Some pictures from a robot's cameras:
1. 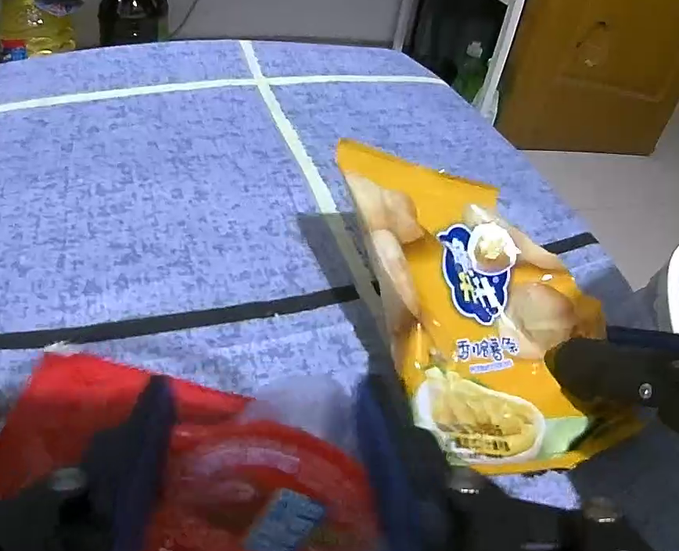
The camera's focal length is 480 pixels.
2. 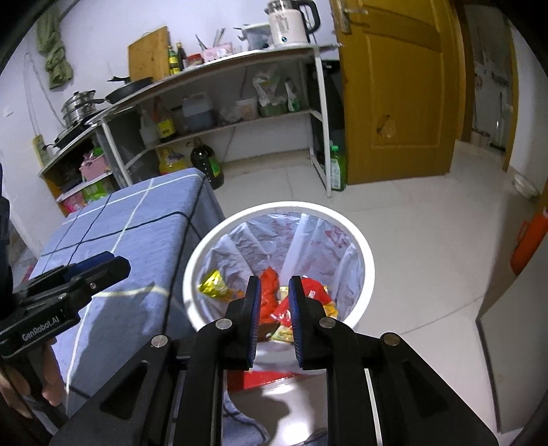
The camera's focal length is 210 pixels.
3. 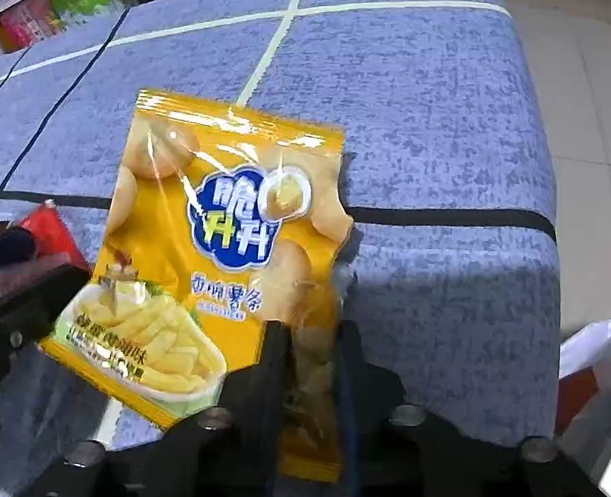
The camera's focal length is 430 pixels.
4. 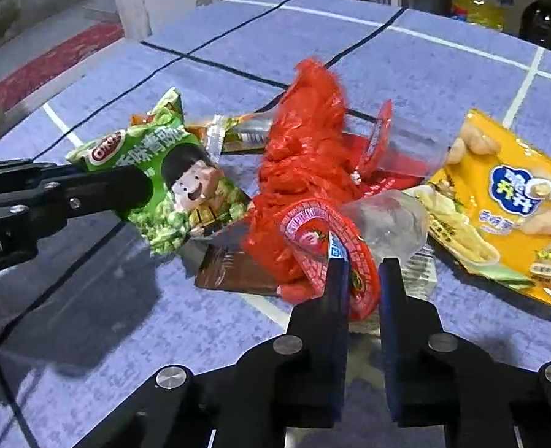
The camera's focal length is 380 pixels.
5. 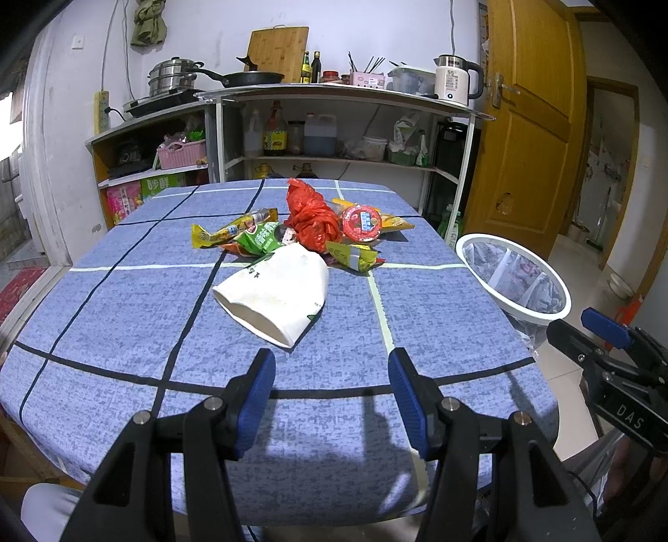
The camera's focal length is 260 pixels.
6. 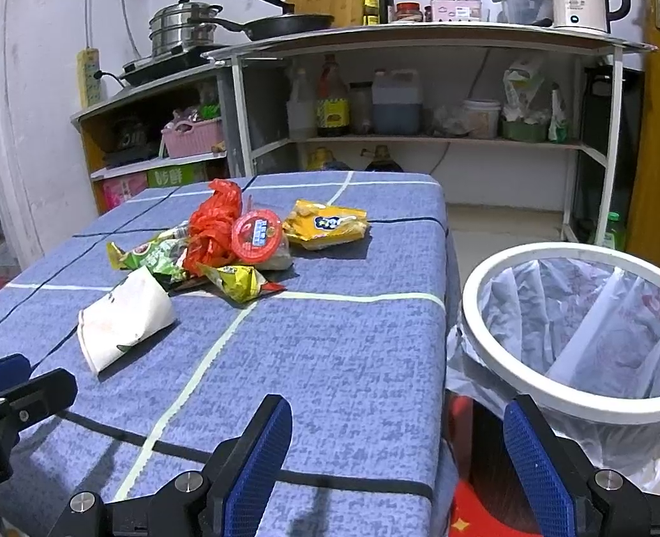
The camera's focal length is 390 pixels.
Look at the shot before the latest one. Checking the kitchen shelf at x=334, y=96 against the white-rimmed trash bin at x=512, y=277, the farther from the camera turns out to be the kitchen shelf.
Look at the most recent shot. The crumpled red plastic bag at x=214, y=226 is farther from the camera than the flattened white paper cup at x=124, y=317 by 6.5 cm.
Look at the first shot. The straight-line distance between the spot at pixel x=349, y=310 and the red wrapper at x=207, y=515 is 8.7 cm.
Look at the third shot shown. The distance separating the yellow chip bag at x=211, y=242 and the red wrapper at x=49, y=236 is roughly 10.5 cm.
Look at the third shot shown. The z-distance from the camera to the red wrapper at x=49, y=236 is 18.5 cm.
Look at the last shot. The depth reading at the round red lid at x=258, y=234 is 31.9 cm.
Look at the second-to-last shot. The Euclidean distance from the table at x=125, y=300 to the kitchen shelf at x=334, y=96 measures 106.3 cm.
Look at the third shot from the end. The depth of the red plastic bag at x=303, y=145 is 17.1 cm.
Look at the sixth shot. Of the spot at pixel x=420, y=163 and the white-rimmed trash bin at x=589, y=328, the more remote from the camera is the spot at pixel x=420, y=163.
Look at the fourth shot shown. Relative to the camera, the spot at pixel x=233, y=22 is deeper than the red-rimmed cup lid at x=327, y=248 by 30.6 cm.
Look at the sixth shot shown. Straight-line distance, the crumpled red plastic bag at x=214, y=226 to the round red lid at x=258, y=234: 4.6 cm.
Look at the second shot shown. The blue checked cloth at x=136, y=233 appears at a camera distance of 31.9 cm.
